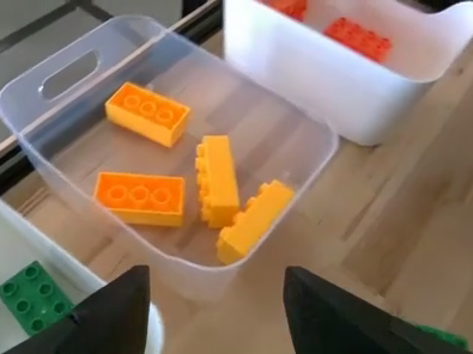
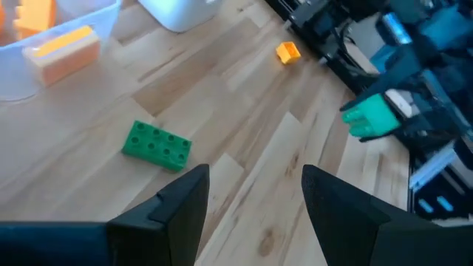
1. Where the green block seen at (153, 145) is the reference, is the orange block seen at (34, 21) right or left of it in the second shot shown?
left
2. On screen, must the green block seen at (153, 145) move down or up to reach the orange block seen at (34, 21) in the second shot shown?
up
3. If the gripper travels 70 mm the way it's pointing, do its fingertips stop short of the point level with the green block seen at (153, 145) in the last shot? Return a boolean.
true
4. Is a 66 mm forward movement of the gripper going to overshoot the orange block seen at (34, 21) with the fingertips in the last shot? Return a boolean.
false
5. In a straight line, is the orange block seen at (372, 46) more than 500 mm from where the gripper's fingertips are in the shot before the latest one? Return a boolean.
false
